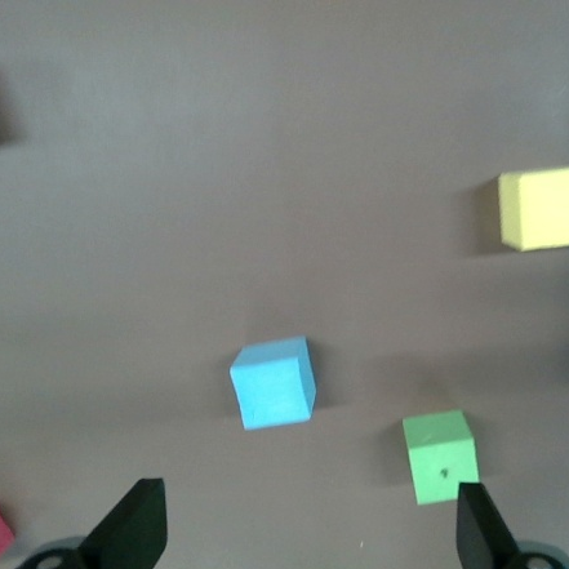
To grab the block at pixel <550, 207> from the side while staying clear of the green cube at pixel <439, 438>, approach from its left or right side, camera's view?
Right

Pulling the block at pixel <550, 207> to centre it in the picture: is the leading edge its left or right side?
Left

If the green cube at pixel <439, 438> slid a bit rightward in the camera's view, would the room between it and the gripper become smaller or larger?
Larger

